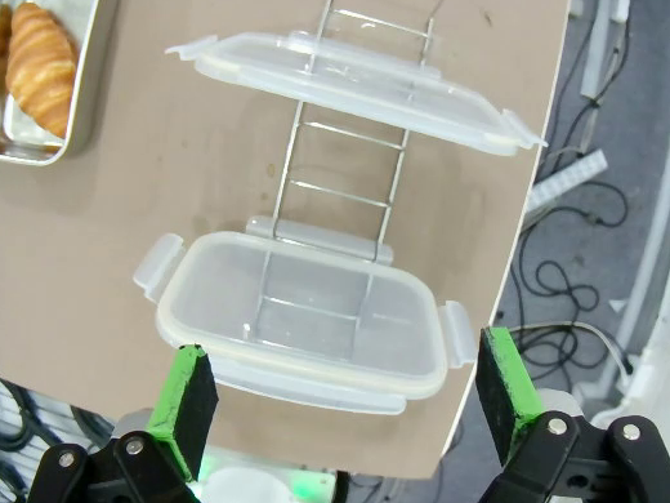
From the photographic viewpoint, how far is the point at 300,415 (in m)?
0.440

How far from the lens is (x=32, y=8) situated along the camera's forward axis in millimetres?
324

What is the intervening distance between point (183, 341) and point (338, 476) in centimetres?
46.7

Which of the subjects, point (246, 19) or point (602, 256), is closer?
point (246, 19)

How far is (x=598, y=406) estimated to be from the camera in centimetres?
142.3

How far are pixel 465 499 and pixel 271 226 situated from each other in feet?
5.243

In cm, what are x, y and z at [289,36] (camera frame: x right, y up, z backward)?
(-3.9, 17.6, -35.8)

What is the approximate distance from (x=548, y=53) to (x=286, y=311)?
1.023 feet

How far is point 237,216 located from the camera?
0.395 metres

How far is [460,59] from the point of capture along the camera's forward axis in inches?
14.30

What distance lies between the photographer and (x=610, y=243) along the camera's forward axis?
1337mm

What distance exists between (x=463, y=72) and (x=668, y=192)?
136.1cm

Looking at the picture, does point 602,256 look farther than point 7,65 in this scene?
Yes

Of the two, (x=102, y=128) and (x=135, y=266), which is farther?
(x=135, y=266)

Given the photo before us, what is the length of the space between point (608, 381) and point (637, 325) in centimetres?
22.0

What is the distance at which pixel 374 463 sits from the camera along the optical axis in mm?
455

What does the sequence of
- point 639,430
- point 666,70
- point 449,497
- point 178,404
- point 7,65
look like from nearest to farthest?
point 639,430
point 178,404
point 7,65
point 666,70
point 449,497

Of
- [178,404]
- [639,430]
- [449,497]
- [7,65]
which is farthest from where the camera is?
[449,497]

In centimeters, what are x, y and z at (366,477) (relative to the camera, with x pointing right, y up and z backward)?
(10.4, -79.0, -151.1)

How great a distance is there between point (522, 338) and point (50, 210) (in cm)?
138.1

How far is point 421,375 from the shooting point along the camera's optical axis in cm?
27.0

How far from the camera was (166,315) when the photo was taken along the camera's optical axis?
0.267 meters

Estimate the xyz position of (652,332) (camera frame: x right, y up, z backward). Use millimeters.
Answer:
(1070, -278, -1319)
